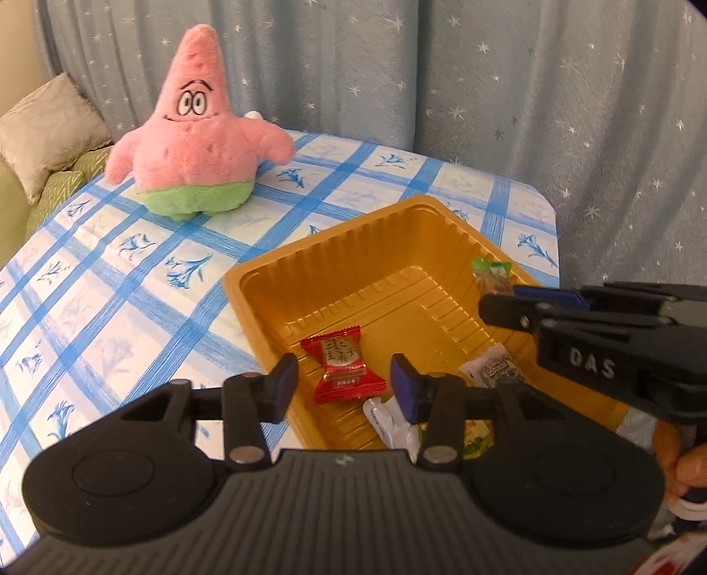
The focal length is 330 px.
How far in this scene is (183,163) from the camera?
31.4 centimetres

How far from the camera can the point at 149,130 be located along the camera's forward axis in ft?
1.015

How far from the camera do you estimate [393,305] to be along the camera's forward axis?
12.00 inches

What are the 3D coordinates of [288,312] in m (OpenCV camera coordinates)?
(-0.048, 0.028, 0.285)

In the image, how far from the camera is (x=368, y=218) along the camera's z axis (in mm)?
291

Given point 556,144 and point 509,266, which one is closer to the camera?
point 509,266

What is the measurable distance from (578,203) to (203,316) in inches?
24.17

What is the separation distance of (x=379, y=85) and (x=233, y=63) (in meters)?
0.353

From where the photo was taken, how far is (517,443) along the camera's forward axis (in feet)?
0.190

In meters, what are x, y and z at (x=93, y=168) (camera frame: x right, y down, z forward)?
(-0.805, -0.360, 0.789)

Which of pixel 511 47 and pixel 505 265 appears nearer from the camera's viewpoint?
pixel 505 265

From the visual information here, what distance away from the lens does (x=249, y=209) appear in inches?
16.28

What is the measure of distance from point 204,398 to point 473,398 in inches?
3.15

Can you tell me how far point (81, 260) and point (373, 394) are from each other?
1.417 ft

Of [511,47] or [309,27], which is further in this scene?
[309,27]

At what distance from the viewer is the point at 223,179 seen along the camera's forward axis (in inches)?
13.80

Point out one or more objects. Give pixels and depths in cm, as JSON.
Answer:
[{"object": "red crinkle-edged foil candy packet", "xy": [343, 370], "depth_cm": 22.6}, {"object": "smooth blue-checked tablecloth", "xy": [132, 283], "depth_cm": 33.1}, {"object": "pink plush starfish", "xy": [199, 132], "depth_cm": 31.3}, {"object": "gold moulded-plastic tray", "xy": [248, 283], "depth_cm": 24.9}]

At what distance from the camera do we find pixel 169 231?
0.390m
